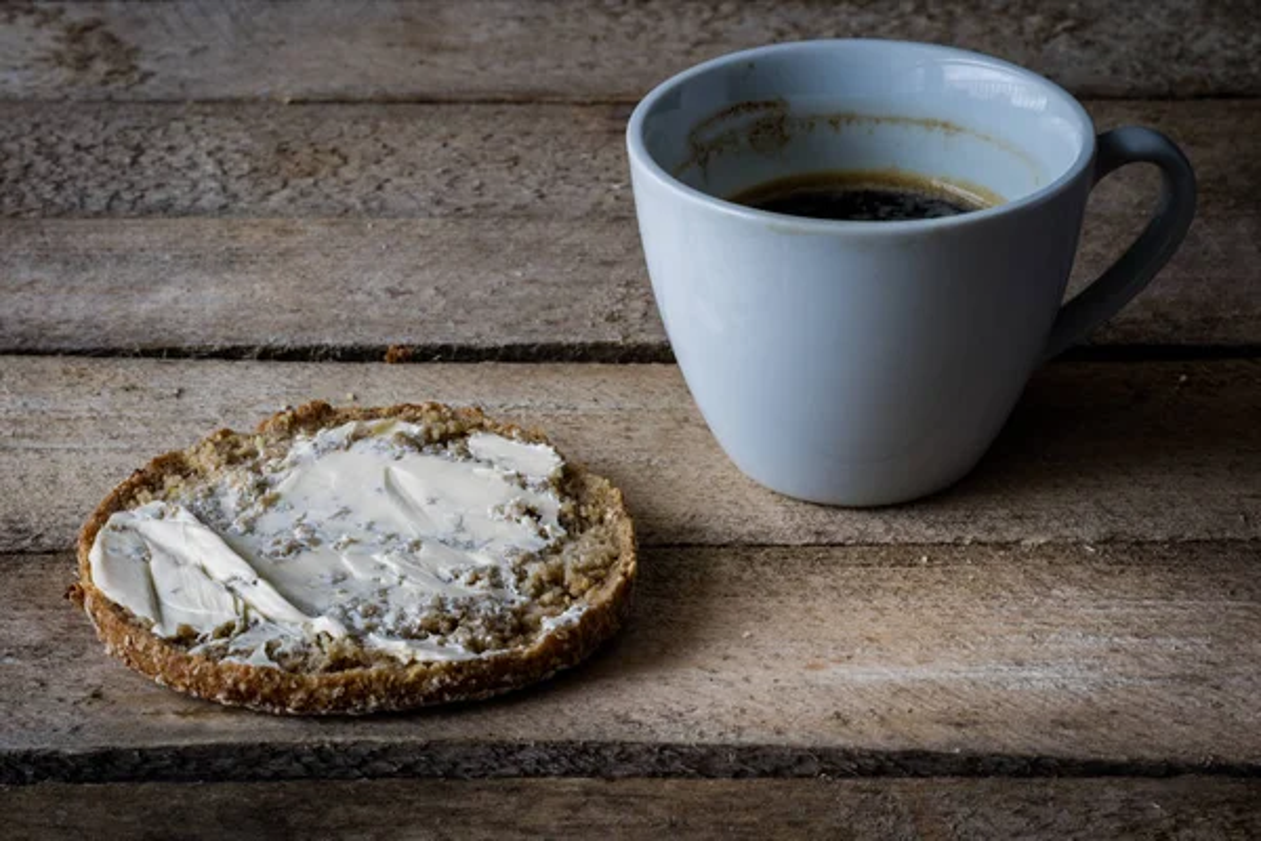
- What is the depth value of the seeded bread crust?
- 42.2 centimeters
- What is the depth value of the white ceramic mug?
- 44.6 centimeters
- What is the depth value of the mug rim?
- 44.0 centimeters
- What is the depth value of the white spread on bread seen at (337, 543)?
- 45.1 centimeters
- What is the depth value of the cup interior?
- 50.7 centimeters
- What is the depth value of the surface at (915, 329)?
- 45.1 centimeters
- Distance of the white ceramic mug seen at (875, 293) relative to the cup interior seen at (862, 120)?
- 7.2 centimeters
